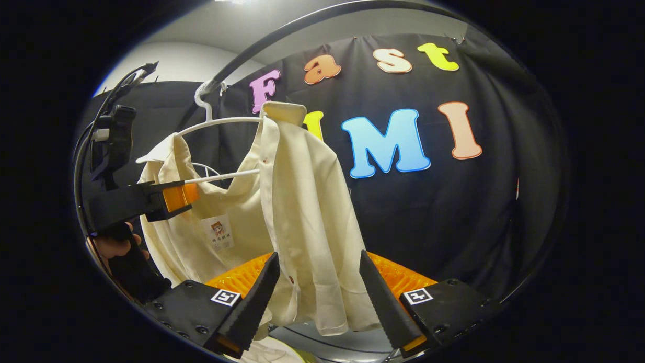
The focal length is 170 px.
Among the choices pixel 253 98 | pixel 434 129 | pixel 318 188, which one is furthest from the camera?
pixel 253 98

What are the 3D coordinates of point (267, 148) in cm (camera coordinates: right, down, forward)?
(-6.4, -4.4, 18.7)

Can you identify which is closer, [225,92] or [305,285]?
[305,285]

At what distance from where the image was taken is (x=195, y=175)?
0.240 m

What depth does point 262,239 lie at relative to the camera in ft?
0.940

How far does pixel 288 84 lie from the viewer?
0.833 metres

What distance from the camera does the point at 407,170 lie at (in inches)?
26.44

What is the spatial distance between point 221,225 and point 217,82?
0.930 feet

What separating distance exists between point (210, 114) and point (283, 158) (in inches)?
6.35

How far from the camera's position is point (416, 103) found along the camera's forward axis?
24.01 inches

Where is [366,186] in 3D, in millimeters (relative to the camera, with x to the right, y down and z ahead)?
(201, 28, 750)

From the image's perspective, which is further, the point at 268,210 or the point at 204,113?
the point at 204,113

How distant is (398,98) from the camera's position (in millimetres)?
640

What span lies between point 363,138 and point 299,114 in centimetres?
54.2

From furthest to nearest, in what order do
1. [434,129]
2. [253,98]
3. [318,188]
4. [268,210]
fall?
[253,98]
[434,129]
[318,188]
[268,210]

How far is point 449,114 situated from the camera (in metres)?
0.551

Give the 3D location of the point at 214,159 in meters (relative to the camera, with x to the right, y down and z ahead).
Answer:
(-0.846, -0.202, 1.108)

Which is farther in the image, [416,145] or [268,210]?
[416,145]

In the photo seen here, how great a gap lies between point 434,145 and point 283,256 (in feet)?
2.453

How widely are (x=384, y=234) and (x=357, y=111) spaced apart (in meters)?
0.688

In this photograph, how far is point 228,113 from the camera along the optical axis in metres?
1.038

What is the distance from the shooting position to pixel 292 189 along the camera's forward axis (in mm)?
222

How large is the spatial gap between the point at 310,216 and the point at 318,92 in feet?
2.661
